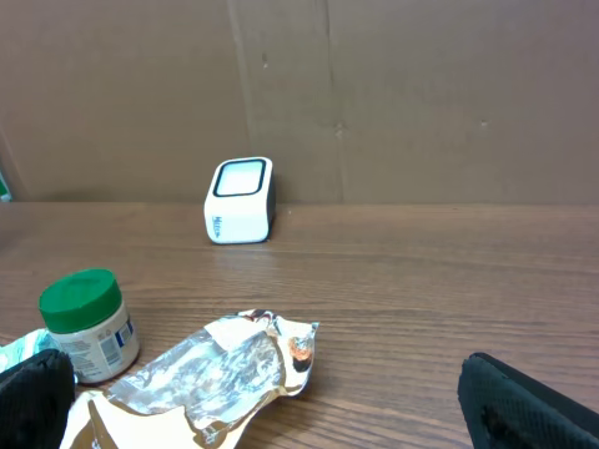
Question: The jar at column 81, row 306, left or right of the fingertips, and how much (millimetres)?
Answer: Left 153 millimetres

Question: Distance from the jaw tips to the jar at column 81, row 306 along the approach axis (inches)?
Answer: 7.8 inches

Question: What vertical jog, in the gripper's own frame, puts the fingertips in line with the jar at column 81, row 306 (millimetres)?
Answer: Down 126 millimetres

